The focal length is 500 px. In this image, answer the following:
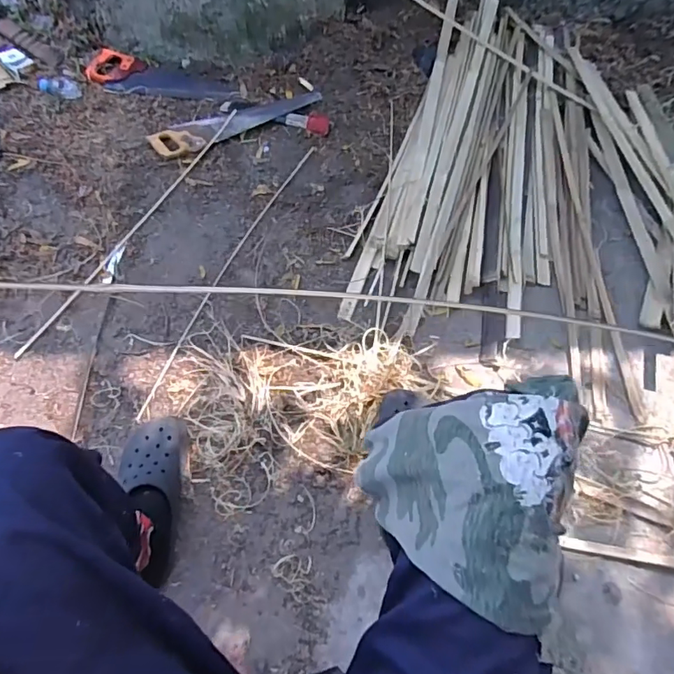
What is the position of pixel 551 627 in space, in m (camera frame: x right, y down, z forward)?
(0.181, 0.245, 0.454)

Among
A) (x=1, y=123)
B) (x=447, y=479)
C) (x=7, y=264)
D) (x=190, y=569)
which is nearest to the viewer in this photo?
(x=447, y=479)

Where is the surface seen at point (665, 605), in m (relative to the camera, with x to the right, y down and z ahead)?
(0.562, 0.458, 0.928)

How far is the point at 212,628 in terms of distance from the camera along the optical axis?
33.78 inches

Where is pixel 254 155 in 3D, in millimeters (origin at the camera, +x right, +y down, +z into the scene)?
(-242, -527, 1422)

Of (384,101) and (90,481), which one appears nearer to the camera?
(90,481)

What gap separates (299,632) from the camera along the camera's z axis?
0.864m

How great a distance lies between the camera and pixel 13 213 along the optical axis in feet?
4.026

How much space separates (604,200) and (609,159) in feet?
0.502

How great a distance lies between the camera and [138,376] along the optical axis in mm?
1052

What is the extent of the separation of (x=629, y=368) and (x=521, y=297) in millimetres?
271

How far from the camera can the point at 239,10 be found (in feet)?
4.836

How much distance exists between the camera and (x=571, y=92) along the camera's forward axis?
1.606 metres

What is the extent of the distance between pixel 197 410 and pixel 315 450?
250 mm

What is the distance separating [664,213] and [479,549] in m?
1.277

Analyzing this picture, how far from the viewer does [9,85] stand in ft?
4.524

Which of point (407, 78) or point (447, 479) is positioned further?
point (407, 78)

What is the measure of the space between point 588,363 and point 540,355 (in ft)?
0.327

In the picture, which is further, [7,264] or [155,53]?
[155,53]

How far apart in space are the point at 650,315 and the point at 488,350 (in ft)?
1.315

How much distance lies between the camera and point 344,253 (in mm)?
1279

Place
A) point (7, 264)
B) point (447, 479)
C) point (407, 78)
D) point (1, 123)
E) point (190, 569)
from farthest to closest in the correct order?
1. point (407, 78)
2. point (1, 123)
3. point (7, 264)
4. point (190, 569)
5. point (447, 479)

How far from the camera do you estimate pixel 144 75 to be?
1495mm
